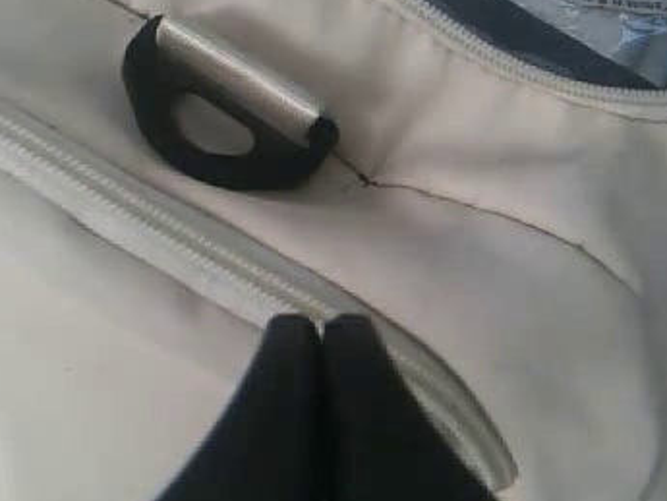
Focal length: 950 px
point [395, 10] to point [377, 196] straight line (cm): 4.1
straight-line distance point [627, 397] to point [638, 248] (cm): 2.9
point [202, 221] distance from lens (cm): 18.0
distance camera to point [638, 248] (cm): 19.5
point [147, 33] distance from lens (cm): 19.4
